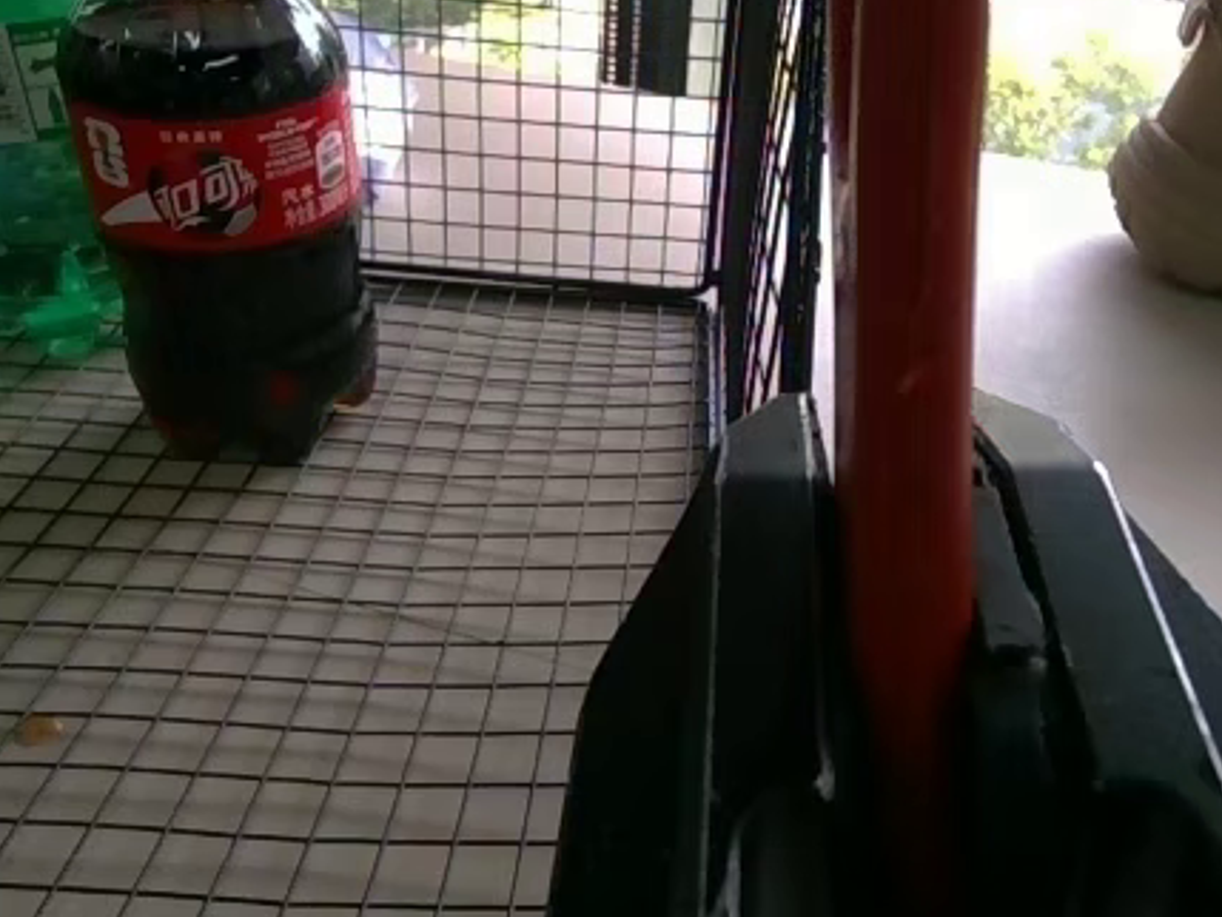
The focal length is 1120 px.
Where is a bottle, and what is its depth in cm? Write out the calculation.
Pixel: (200, 66)
Opposite edges: (77, 155), (347, 93)
Span in the image = √((347 - 77)² + (155 - 93)²) = 277 px
Actual span ≈ 5.7 cm
Distance from the camera = focal length · actual span / span in the image = 1120 · 5.7 / 277 = 23.0 cm
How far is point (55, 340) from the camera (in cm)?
29.7
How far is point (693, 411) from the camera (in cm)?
33.0
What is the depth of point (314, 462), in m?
0.289
